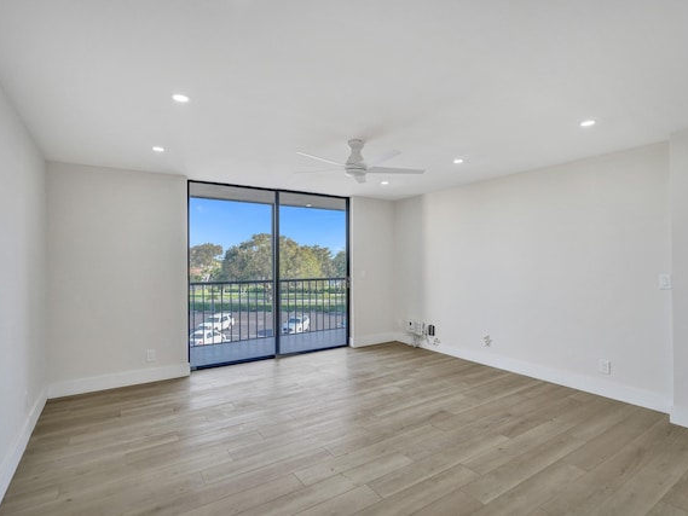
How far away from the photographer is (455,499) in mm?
2038

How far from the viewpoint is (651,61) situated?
188 centimetres

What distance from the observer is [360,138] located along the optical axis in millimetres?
3017

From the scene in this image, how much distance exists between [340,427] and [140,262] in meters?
2.94

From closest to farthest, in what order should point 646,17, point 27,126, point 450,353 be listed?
point 646,17, point 27,126, point 450,353

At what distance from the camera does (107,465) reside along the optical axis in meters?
2.49

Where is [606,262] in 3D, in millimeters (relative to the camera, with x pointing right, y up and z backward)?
(2645, -49, -3522)

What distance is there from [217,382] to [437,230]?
11.9 feet

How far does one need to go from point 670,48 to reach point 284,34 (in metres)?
1.93

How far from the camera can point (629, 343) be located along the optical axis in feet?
11.0

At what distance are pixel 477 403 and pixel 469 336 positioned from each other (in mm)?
1574

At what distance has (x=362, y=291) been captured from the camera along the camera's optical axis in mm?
5845

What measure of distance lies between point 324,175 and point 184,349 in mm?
2723

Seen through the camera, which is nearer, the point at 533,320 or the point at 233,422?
the point at 233,422

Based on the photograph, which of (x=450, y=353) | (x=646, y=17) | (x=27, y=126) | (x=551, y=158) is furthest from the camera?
(x=450, y=353)

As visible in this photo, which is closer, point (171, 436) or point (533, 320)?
point (171, 436)

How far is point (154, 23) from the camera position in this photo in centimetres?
161

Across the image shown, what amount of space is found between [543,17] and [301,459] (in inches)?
114

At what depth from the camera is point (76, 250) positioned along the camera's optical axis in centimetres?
388

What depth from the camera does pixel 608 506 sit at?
1.95 m

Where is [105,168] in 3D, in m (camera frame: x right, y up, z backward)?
(-2.62, 0.99, -4.02)

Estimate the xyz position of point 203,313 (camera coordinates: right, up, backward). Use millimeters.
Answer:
(-2047, -815, -5302)
